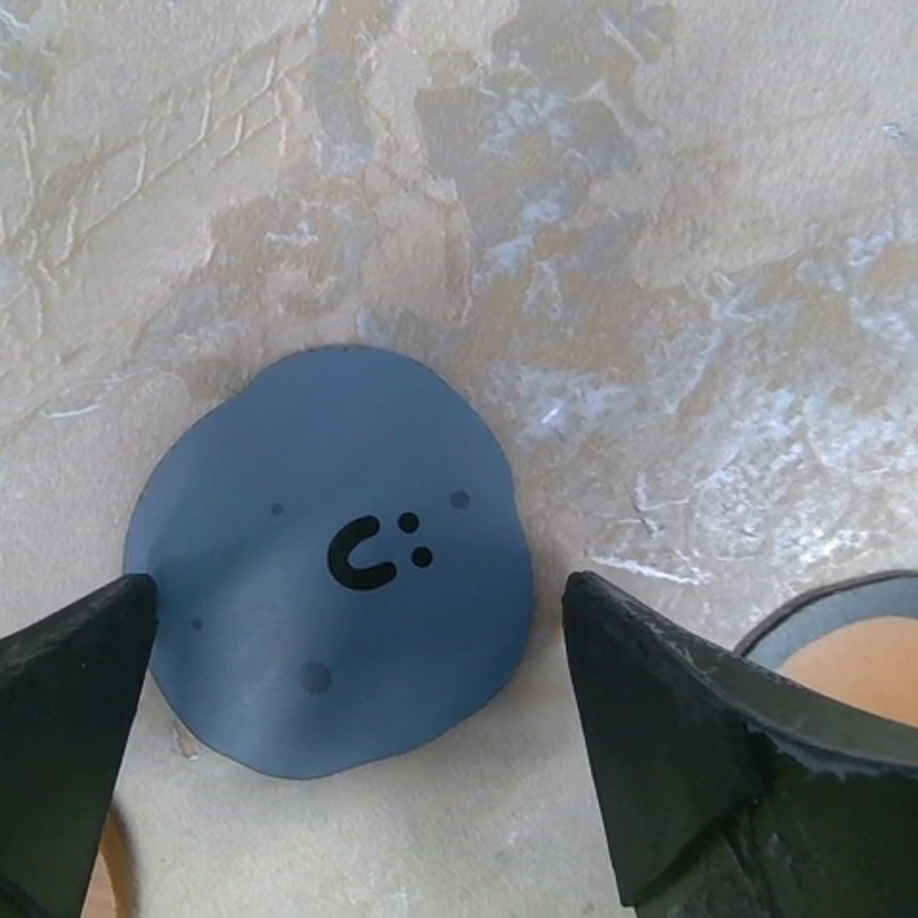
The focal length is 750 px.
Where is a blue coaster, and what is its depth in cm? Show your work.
Pixel: (327, 536)
Edges: (276, 363), (380, 757)
Span in the image = sqrt((380 - 276)^2 + (757 - 363)^2) = 407 px
Real span: about 8.5 cm
Distance = focal length * real span / span in the image = 750 * 8.5 / 407 = 15.7 cm
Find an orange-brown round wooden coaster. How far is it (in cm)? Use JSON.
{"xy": [111, 888], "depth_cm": 15.3}
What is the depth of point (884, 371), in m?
0.150
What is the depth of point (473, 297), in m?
0.150
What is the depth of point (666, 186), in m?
0.148
